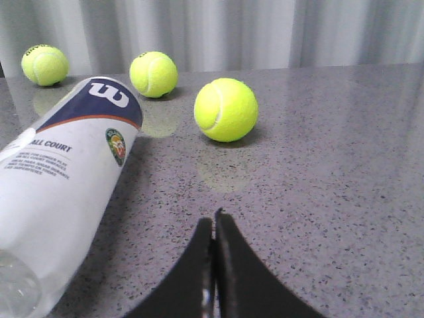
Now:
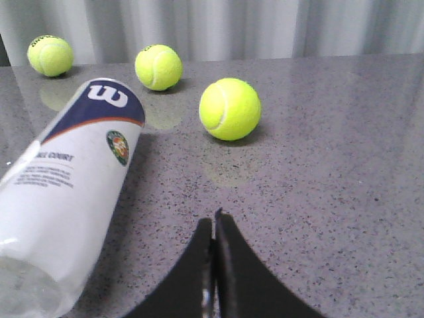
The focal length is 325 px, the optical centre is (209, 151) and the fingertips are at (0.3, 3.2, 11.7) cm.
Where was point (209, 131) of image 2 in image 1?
[204, 132]
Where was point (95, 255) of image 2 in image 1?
[83, 252]
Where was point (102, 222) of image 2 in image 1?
[94, 218]
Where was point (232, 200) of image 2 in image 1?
[229, 199]
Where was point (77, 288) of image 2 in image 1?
[60, 288]
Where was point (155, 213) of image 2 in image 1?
[145, 212]
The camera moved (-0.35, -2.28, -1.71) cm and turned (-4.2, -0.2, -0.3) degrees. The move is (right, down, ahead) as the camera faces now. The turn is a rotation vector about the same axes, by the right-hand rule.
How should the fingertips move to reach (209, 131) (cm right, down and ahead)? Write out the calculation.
Same point in image 1: (204, 132)
Lens distortion: small
With the camera's turn undone = (204, 132) rotated by (4.2, 0.2, 0.3) degrees = (205, 108)
Shift in y = 108 − 131 = -23 px
Pixels from centre = 108 − 151 = -43 px
Depth = (focal length × move down − pixels from centre × move ahead) ÷ shift = (325 × (-2.28) − (-43) × (-1.71)) ÷ (-23) = (-741 − 73.53) ÷ (-23) = -814.53 ÷ (-23) = 35.4 cm
Right of the camera = (x − centre x) × depth ÷ focal length = (209 − 209) × 35.4 ÷ 325 = 0.0 cm
Down from the camera = (y − centre y) × depth ÷ focal length = (131 − 151) × 35.4 ÷ 325 = -2.2 cm
Offset = (right, down, depth) − fingertips = (0.0, -2.2, 35.4) − (0.3, 3.2, 11.7) = (-0.3, -5.4, 23.7) cm
Between the fingers? no
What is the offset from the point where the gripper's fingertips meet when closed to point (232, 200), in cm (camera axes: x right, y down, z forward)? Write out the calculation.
Same point in image 1: (229, 199)
Lens distortion: small
With the camera's turn undone = (229, 199) rotated by (4.2, 0.2, 0.3) degrees = (230, 175)
Shift in y = 175 − 200 = -25 px
Pixels from centre = 175 − 151 = 24 px
Depth = (focal length × move down − pixels from centre × move ahead) ÷ shift = (325 × (-2.28) − 24 × (-1.71)) ÷ (-25) = (-741 − (-41.04)) ÷ (-25) = -699.96 ÷ (-25) = 28.0 cm
Right of the camera = (x − centre x) × depth ÷ focal length = (232 − 209) × 28.0 ÷ 325 = 2.0 cm
Down from the camera = (y − centre y) × depth ÷ focal length = (200 − 151) × 28.0 ÷ 325 = 4.2 cm
Offset = (right, down, depth) − fingertips = (2.0, 4.2, 28.0) − (0.3, 3.2, 11.7) = (1.7, 1.0, 16.3) cm
Between the fingers? no
